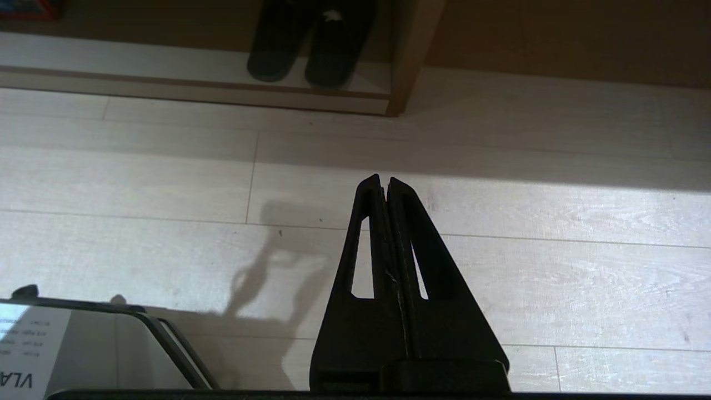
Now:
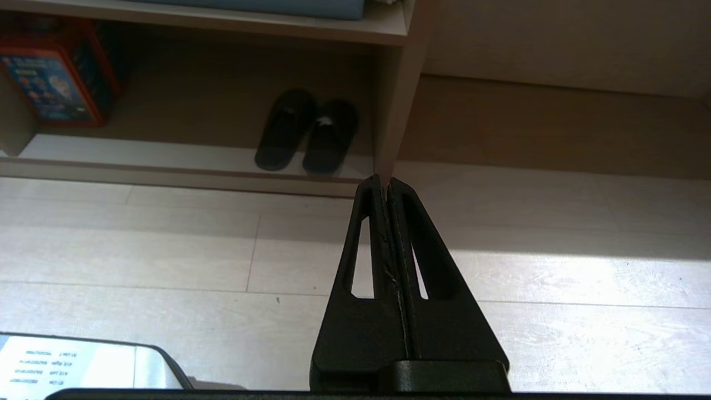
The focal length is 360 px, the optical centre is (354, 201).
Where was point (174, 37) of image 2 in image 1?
out of view
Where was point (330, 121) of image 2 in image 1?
[338, 16]
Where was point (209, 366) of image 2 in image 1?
[211, 301]
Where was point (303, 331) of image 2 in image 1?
[308, 266]
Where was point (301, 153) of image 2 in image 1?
[303, 59]
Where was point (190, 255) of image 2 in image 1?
[182, 182]
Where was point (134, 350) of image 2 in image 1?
[115, 317]
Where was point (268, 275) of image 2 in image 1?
[269, 205]
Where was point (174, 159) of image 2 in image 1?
[150, 65]
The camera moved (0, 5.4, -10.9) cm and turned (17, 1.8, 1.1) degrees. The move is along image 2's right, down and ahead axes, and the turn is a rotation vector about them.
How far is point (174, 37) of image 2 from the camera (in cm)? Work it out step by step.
In image 1: out of view, so can't triangulate
Estimated depth: about 104.4 cm
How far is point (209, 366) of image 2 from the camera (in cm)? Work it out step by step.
In image 1: (211, 301)
Lens distortion: small
With the camera's turn undone = (211, 301) rotated by (-17, -1.8, -1.1) degrees = (179, 437)
Parallax in y = 437 - 366 = 71 px
Pixels from centre = 437 - 201 = 236 px
Depth = (focal length * move down - pixels from centre * move ahead) / parallax = (360 * 5.4 - 236 * (-10.9)) / 71 = (1944 - (-2572.4)) / 71 = 4516.4 / 71 = 63.6 cm
